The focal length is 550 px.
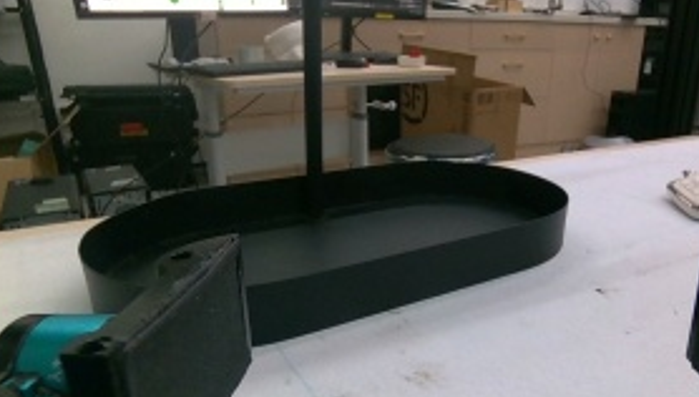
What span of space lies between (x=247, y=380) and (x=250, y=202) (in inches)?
7.07

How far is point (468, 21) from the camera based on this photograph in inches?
106.42

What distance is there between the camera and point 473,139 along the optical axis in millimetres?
1550

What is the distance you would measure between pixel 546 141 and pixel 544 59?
47.0 centimetres

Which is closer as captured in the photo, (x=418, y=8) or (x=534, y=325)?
(x=534, y=325)

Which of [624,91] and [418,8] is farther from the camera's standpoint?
[624,91]

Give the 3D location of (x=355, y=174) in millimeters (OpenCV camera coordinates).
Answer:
(6, -18, 418)

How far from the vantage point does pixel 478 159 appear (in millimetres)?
1377

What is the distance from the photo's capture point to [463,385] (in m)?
0.212

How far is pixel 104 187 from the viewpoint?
65.73 inches

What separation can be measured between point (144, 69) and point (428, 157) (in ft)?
6.436

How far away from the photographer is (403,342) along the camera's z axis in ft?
0.799

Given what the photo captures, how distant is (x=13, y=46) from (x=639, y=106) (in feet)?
10.196

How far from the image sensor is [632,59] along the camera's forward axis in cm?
309.8

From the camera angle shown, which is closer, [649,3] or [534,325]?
[534,325]

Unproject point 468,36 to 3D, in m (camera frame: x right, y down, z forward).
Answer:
(0.600, -0.806, 2.727)

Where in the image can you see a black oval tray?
[411,250]

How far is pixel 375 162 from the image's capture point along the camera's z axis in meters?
2.577
